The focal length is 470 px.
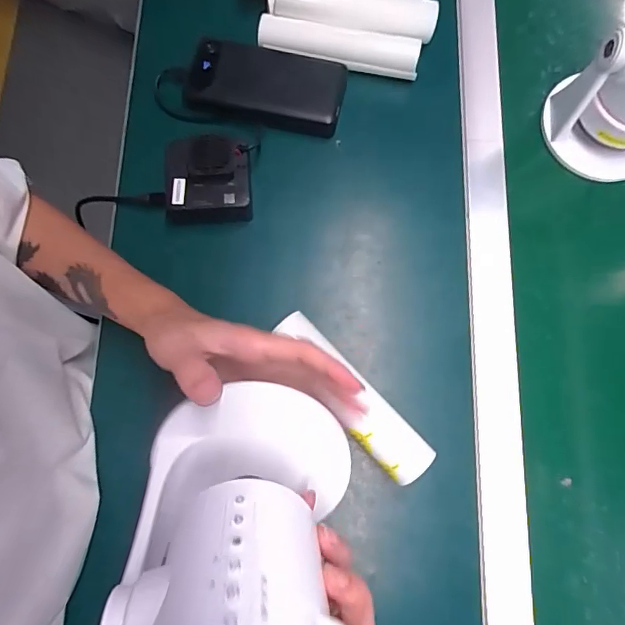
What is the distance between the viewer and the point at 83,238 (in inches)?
14.80

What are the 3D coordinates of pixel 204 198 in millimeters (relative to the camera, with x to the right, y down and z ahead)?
(-98, -102, 424)

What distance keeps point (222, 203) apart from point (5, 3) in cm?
132.5

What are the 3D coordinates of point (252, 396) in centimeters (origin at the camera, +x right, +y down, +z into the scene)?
(-3.6, 5.1, 28.2)

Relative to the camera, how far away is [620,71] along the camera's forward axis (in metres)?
0.381

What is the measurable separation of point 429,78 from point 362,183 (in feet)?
0.436

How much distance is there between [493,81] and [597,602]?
0.727m

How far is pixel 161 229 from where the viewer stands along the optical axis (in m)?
0.451

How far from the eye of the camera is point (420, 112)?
0.484m

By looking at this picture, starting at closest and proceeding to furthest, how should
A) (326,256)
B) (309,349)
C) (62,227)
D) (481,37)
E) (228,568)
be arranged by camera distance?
(228,568)
(309,349)
(62,227)
(326,256)
(481,37)

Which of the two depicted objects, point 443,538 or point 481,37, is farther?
point 481,37

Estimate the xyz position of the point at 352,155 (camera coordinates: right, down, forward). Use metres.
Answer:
(0.040, -0.160, 0.479)

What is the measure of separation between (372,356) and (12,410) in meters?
0.286

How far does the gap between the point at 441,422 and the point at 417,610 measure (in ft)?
0.510

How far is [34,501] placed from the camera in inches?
12.67

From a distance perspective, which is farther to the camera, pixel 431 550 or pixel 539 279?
pixel 539 279

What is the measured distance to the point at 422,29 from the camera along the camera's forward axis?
0.474 meters

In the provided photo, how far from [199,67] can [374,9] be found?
7.27 inches

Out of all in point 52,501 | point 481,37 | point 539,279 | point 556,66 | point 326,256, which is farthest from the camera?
point 539,279

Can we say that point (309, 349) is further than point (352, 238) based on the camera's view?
No

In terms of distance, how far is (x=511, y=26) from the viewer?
51.1 centimetres

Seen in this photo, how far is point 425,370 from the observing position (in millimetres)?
440

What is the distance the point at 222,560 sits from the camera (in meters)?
0.195
